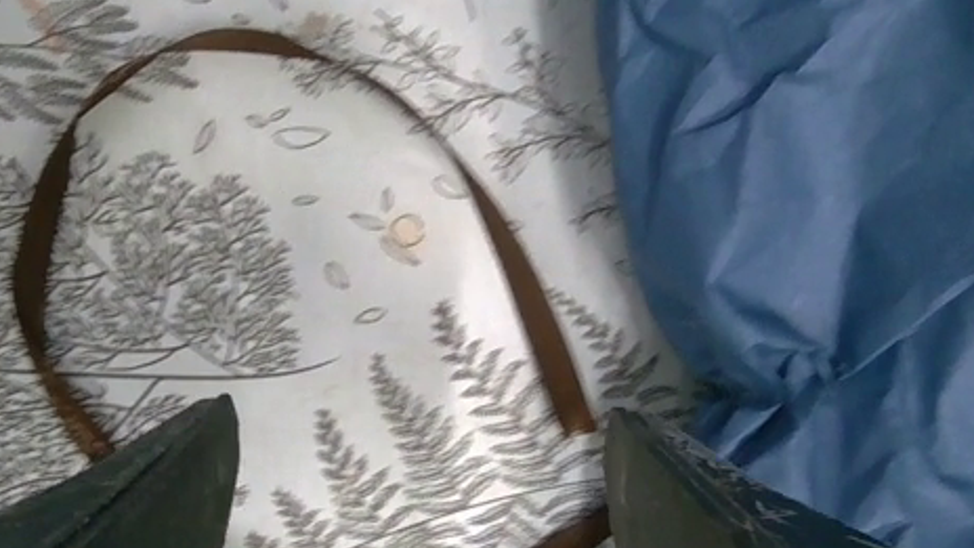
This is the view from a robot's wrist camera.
(1) Swinging the camera left or right would put the crinkled blue paper at pixel <958, 11> closer to the centre of view. Which is it?
Solution: right
(2) To blur out the part of the crinkled blue paper at pixel <958, 11> for privacy, which half of the image should I blur, right or left?
Solution: right
